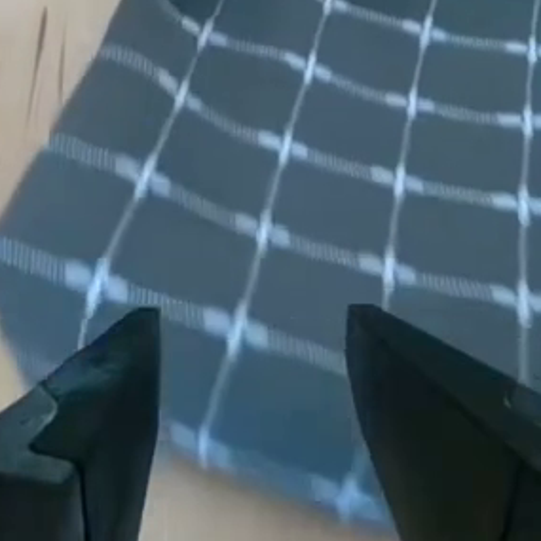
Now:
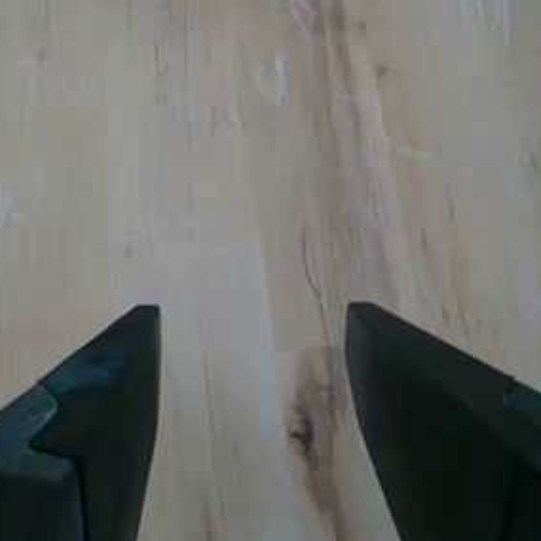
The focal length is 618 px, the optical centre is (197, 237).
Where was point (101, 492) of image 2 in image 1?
on the gripper
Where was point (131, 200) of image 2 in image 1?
hidden
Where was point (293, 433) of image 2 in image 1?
out of view
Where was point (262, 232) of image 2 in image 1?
hidden
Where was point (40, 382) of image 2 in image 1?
on the gripper
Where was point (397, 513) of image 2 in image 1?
on the gripper
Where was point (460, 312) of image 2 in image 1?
out of view
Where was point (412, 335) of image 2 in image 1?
on the gripper
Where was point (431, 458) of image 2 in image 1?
on the gripper
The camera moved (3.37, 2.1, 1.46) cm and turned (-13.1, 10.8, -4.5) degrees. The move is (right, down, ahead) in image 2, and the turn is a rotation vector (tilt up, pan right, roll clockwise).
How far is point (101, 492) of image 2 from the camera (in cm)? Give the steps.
Same point in image 1: it moves with the camera, so can't triangulate
Estimated depth ≈ 6.8 cm
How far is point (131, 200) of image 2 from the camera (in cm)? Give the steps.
Same point in image 1: hidden, so can't triangulate
Estimated depth ≈ 17.5 cm
